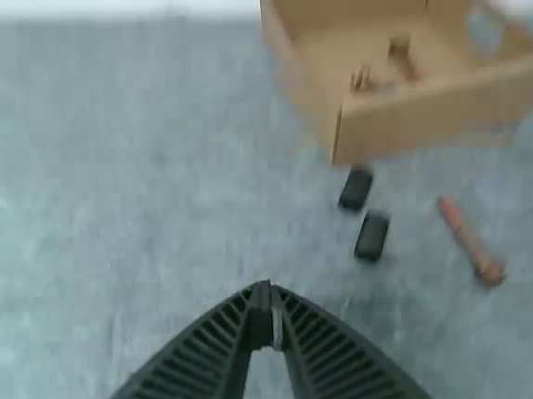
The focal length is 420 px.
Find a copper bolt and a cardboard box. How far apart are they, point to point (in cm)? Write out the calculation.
Copper bolt: at (489, 268), depth ≈ 27.8 cm
Cardboard box: at (487, 46), depth ≈ 39.5 cm
Difference in the image plane ≈ 20.2 cm
Depth difference = 39.5 - 27.8 = 11.7 cm
Total distance = sqrt(difference in the image plane^2 + depth difference^2) = sqrt(20.2^2 + 11.7^2) = 23.3 cm
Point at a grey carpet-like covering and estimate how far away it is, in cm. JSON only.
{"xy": [163, 186], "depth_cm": 32.4}
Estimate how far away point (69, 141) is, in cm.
34.7
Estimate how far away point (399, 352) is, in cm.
25.8
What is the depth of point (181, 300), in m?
0.273
